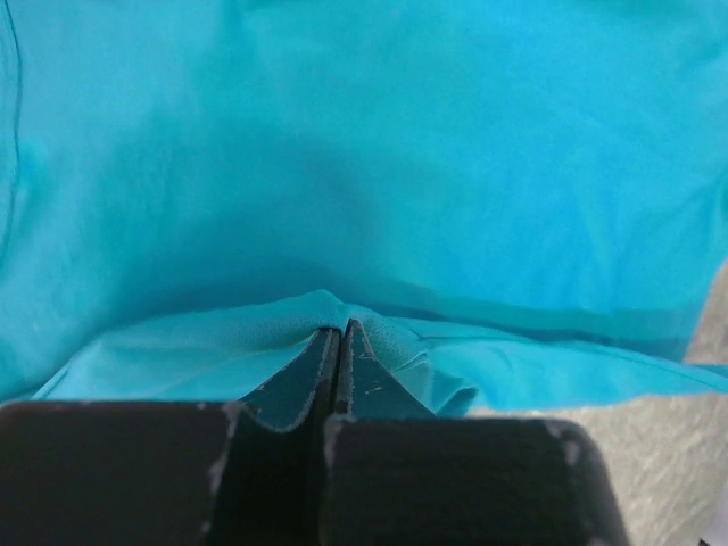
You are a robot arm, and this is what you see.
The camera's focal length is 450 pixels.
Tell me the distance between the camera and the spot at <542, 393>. 0.356m.
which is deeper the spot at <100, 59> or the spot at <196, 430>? The spot at <100, 59>.
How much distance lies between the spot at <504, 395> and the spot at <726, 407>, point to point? 0.412m.
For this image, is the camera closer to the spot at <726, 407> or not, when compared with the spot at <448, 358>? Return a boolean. False
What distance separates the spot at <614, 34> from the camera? 0.302m.
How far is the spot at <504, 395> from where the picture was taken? 0.338m.
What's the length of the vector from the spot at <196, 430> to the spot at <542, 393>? 0.369m.
